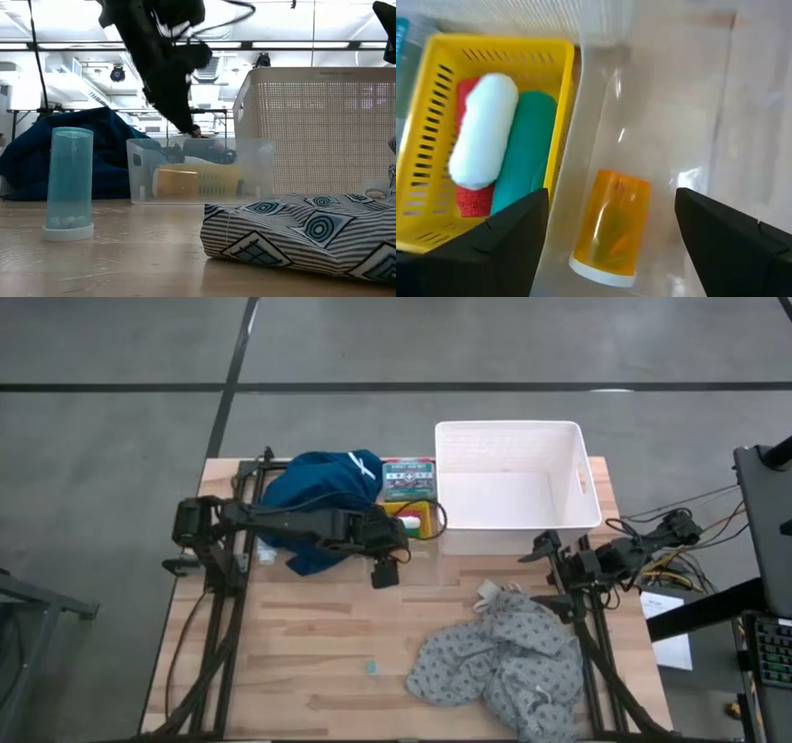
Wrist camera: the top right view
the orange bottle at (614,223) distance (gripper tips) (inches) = 2.6
